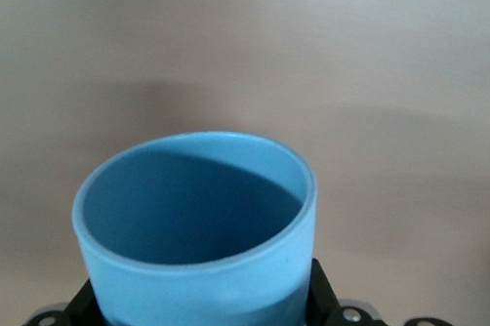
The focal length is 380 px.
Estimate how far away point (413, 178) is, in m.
0.27
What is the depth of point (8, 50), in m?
0.25
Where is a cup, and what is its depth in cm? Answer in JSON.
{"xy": [192, 224], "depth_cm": 16.7}
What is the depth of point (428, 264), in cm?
29.7
